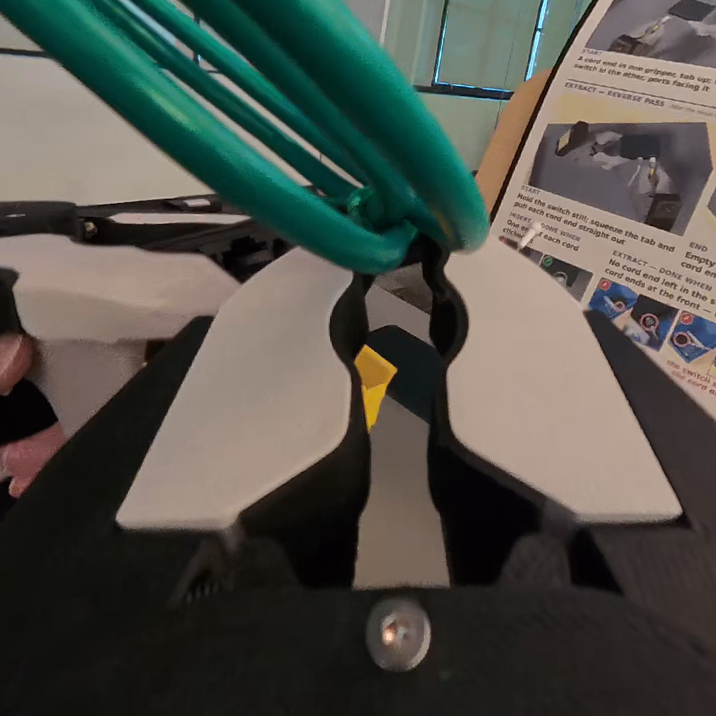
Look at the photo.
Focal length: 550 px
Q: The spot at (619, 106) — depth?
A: 37 centimetres
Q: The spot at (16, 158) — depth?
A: 252 centimetres
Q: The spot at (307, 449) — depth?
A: 8 centimetres
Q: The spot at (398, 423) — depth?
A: 54 centimetres
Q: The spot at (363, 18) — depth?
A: 302 centimetres
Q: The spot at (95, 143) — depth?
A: 270 centimetres
